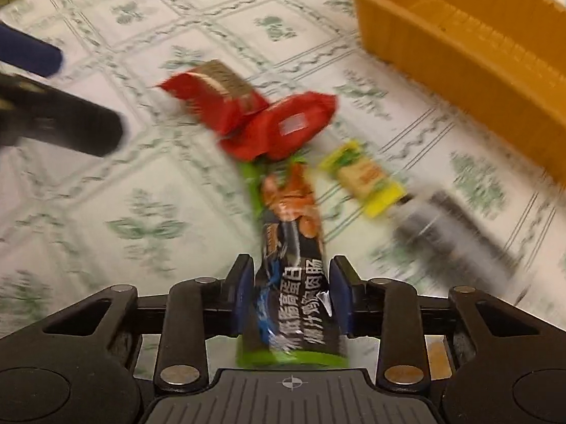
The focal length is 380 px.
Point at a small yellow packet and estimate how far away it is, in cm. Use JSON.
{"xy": [347, 164], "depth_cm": 21.7}
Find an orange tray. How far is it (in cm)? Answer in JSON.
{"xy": [458, 23], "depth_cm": 35.6}
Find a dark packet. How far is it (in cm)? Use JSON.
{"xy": [291, 328], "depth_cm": 11.3}
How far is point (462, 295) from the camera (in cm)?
8.3
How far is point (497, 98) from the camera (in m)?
0.23
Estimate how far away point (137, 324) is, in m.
0.08
